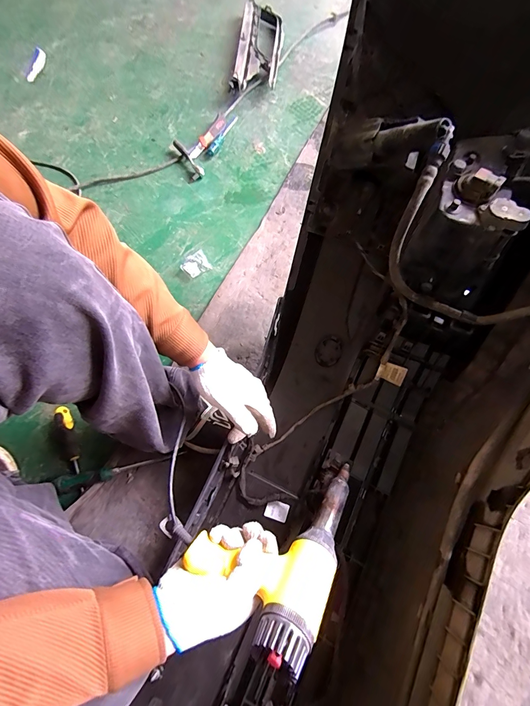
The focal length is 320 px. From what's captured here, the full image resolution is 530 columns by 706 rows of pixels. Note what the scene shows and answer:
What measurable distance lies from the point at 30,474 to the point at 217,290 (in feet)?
1.786

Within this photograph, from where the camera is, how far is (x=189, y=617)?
33.8 centimetres

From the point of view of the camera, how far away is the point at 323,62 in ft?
3.600

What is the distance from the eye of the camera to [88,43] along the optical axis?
1.121m

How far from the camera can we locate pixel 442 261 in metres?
0.473

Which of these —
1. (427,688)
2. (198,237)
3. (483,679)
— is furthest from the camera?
(198,237)

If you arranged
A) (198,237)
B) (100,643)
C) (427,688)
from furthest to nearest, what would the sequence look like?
(198,237), (427,688), (100,643)

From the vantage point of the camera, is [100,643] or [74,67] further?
[74,67]

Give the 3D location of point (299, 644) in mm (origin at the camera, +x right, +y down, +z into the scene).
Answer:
(34, 283, 311)

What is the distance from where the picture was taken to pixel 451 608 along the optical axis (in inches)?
14.83

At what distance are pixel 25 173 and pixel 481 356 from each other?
68.3 centimetres

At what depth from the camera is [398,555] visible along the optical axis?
21.18 inches

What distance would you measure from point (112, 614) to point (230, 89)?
1.293m

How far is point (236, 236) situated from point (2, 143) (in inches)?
23.22

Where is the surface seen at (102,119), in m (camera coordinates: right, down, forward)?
(-0.510, -0.734, 1.004)

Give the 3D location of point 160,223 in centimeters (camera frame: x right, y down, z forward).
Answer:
(-28.3, -35.0, 86.6)

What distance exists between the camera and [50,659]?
0.913 feet

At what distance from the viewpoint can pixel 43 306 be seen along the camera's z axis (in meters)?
0.226

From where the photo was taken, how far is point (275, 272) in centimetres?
79.8

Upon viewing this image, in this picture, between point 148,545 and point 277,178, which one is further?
point 277,178

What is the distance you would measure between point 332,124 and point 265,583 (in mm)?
656

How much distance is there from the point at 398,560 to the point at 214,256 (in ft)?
2.476

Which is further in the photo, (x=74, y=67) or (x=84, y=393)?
(x=74, y=67)
